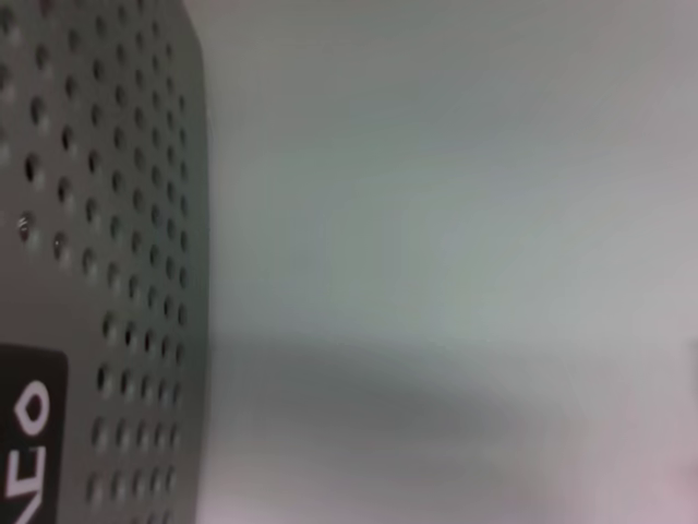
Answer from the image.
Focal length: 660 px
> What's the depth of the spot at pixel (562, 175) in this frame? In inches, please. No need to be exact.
8 inches
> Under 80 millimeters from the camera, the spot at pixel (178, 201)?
no
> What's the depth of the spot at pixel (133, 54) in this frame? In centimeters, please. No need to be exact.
16 centimeters
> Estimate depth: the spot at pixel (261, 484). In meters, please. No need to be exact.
0.20 meters
